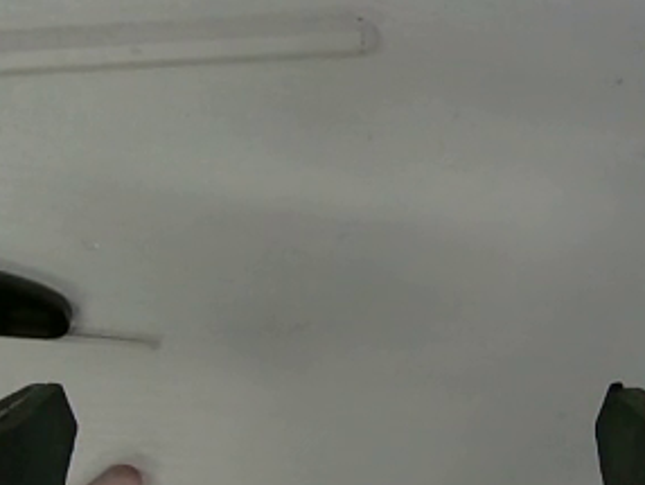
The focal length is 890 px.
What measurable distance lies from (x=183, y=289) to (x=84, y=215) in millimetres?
30

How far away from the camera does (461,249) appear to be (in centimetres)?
22.4

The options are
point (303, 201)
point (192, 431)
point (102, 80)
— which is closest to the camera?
point (102, 80)

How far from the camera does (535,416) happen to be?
252mm

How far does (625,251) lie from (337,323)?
0.257ft

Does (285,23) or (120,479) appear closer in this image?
(285,23)

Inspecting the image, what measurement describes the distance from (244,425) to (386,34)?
108 mm

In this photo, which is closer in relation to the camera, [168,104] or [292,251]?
[168,104]

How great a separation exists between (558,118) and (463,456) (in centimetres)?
10.1

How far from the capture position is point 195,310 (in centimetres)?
21.8

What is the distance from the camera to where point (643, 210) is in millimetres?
228

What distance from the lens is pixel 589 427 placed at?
25.7 centimetres

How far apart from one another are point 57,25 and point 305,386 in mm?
108

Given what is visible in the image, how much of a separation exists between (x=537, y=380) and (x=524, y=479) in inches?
1.41

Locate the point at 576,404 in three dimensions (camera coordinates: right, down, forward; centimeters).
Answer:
(7.3, 4.7, 25.3)

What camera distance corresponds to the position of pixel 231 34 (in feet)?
0.63

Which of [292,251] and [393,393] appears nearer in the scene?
[292,251]

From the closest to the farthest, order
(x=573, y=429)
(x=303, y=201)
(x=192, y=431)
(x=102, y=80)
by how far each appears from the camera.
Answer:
(x=102, y=80)
(x=303, y=201)
(x=192, y=431)
(x=573, y=429)

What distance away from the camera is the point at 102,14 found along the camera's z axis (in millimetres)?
185

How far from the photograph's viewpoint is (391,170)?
0.693 ft

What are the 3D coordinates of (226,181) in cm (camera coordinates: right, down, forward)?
(-2.2, -1.4, 20.5)

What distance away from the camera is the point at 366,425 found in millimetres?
243

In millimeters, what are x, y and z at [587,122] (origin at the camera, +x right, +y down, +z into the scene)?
(64, -29, 215)
